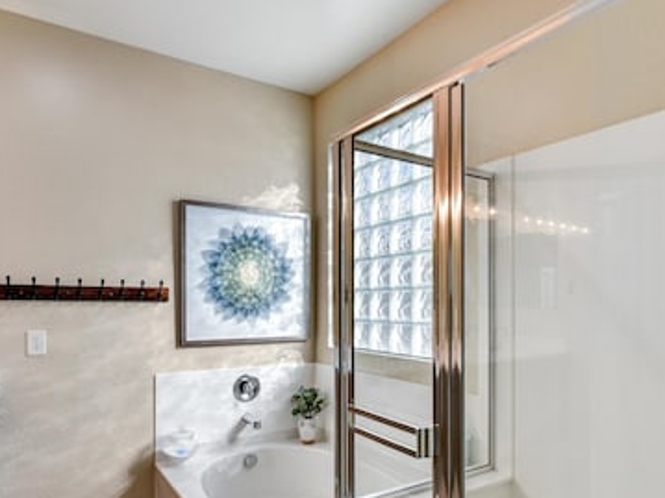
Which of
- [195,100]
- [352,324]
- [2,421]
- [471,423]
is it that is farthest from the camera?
[195,100]

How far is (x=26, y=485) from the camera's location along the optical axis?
2229 mm

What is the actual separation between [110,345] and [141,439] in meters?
0.54

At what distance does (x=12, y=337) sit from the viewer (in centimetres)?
228

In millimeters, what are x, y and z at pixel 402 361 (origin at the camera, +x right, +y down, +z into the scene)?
(261, 423, 1675)

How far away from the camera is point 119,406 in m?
2.46

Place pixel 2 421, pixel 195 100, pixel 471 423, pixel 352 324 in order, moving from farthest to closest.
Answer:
pixel 195 100
pixel 2 421
pixel 352 324
pixel 471 423

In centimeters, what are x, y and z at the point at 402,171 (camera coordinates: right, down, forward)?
(25, -26, 171)

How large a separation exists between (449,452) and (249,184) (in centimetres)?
209

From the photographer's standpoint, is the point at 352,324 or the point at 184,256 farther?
the point at 184,256

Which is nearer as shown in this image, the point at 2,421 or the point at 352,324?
the point at 352,324

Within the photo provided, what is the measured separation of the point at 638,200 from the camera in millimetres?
1449

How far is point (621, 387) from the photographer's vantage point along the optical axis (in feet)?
4.71

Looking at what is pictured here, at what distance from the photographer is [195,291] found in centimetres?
271

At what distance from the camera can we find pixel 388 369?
1694 mm

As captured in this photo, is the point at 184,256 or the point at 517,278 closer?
the point at 517,278

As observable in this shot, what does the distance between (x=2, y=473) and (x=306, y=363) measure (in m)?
1.67

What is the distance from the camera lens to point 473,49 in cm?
214

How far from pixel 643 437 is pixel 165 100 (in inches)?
108

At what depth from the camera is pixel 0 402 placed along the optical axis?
2.22 metres

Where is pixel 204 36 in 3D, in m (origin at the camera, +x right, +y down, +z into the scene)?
(-0.65, -1.07, 2.59)

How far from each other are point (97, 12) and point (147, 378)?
1.83 m

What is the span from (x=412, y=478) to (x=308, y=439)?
143 centimetres
